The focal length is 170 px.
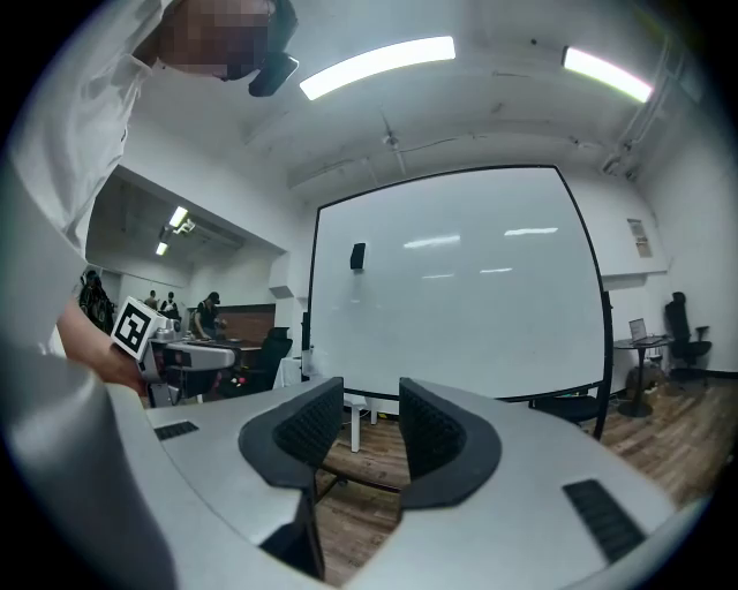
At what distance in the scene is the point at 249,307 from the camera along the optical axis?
114.48 inches

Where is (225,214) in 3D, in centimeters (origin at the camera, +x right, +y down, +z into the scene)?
(-158.9, -86.0, 148.6)

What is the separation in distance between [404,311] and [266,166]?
2.744 meters

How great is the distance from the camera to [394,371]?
588mm

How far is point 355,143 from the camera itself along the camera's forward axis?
72.00 inches

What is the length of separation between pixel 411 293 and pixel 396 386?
0.339 meters

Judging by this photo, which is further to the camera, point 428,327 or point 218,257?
point 218,257

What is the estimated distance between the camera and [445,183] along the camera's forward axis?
0.658m

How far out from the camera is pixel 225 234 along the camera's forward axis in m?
3.090

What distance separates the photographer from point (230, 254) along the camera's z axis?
11.655ft

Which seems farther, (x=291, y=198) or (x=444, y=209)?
(x=291, y=198)

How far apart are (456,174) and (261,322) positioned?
10.719 feet

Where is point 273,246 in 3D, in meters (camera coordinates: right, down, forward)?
(-1.352, -0.663, 2.204)

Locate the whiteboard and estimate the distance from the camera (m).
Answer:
(456, 289), 0.574 m

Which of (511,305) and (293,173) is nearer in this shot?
(511,305)

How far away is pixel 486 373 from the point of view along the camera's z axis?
1.609 ft

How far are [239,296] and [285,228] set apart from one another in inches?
74.08

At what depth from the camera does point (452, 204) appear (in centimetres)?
63.4
